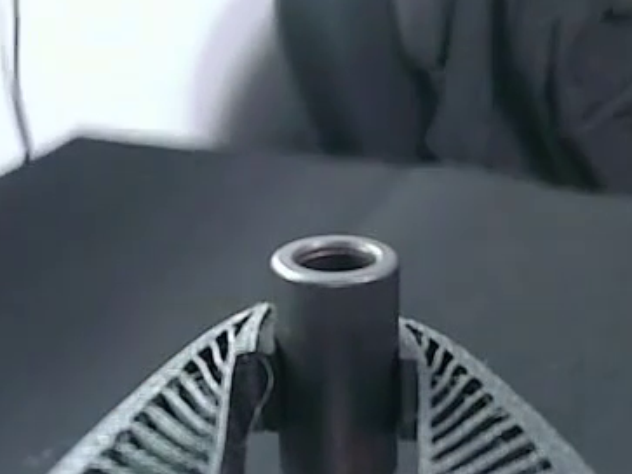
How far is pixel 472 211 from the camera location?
1.442 feet

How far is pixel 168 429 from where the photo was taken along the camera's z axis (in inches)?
4.10

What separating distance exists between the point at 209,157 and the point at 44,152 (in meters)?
0.153

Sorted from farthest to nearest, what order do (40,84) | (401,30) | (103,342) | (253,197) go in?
1. (401,30)
2. (40,84)
3. (253,197)
4. (103,342)

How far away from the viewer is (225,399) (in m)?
0.109

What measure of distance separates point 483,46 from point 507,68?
0.036 meters

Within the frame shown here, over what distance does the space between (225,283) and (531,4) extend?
0.540 meters

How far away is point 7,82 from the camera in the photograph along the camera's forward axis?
0.595 m

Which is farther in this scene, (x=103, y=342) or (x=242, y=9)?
(x=242, y=9)

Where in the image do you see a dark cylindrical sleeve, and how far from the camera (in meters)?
(333, 377), 0.121 meters

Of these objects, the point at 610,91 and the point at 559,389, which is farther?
the point at 610,91

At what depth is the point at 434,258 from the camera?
0.403 m

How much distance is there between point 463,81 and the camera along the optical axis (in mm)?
797

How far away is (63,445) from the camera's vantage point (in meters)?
0.335

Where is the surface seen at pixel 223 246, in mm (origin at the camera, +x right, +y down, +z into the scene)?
(-52, 5, 450)

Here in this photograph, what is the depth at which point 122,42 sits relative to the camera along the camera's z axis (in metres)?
0.679

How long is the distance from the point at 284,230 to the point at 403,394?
1.091 feet

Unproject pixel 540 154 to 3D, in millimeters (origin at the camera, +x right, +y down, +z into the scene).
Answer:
(246, -91, 853)
